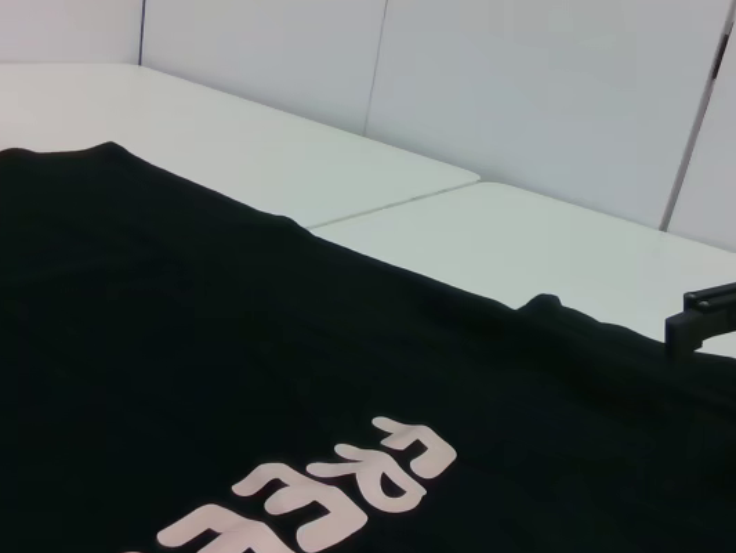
- depth from camera for the spot at pixel (311, 528)
[cm]
- 31.4 cm.
- Estimate the camera's range to the shirt at (138, 360). [cm]
- 40.9 cm.
